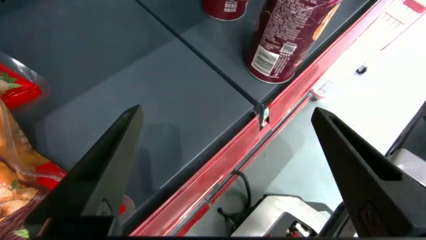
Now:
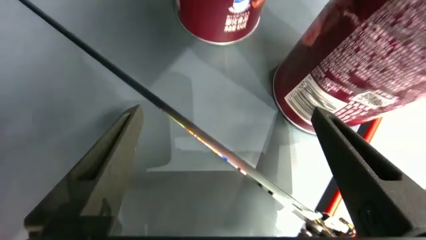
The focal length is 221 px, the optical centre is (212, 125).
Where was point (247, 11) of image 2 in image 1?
[236, 1]
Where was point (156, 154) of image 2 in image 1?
[179, 62]
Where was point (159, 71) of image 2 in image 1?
[188, 27]
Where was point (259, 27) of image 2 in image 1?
[247, 16]
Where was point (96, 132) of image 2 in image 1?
[149, 47]
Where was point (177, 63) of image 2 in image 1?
[198, 25]
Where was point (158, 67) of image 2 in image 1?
[187, 25]
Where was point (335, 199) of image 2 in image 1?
[276, 100]
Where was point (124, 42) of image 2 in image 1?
[171, 11]
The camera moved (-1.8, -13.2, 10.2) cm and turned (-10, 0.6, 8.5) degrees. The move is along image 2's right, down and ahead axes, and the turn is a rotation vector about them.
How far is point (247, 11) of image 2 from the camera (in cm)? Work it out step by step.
In image 1: (236, 1)
Lens distortion: small
Without the rotation = (236, 1) rotated by (10, -0.6, -8.5) degrees = (213, -58)
Parallax in y = -58 - 11 = -69 px
Pixels from centre = -58 - 125 = -183 px
Depth = (focal length * move down - pixels from centre * move ahead) / parallax = (221 * (-13.2) - (-183) * 10.2) / (-69) = (-2917.2 - (-1866.6)) / (-69) = -1050.6 / (-69) = 15.2 cm
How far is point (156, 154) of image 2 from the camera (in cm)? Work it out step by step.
In image 1: (179, 62)
Lens distortion: small
Without the rotation = (179, 62) rotated by (10, -0.6, -8.5) degrees = (162, 24)
Parallax in y = 24 - 154 = -130 px
Pixels from centre = 24 - 125 = -101 px
Depth = (focal length * move down - pixels from centre * move ahead) / parallax = (221 * (-13.2) - (-101) * 10.2) / (-130) = (-2917.2 - (-1030.2)) / (-130) = -1887 / (-130) = 14.5 cm
